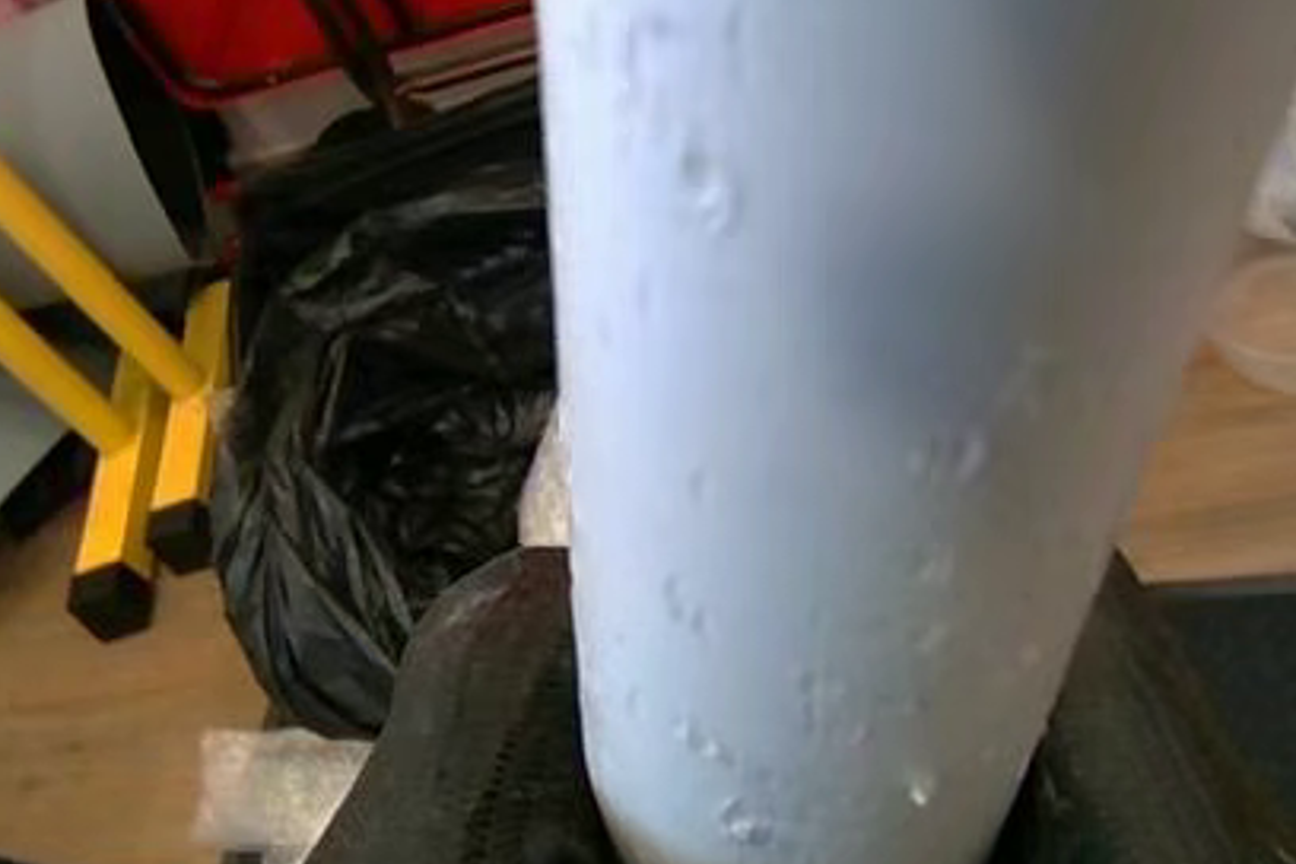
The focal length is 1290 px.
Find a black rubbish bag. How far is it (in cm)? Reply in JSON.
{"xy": [392, 401], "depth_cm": 87.5}
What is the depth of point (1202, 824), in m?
0.06
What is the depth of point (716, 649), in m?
0.06
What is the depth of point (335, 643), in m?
0.74
